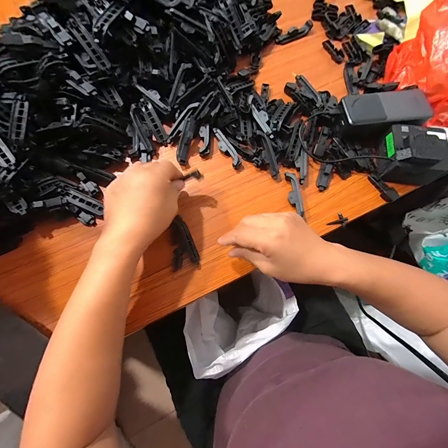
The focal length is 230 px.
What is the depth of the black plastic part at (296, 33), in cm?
44.1
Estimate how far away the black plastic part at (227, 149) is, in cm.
36.5
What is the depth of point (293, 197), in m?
0.335
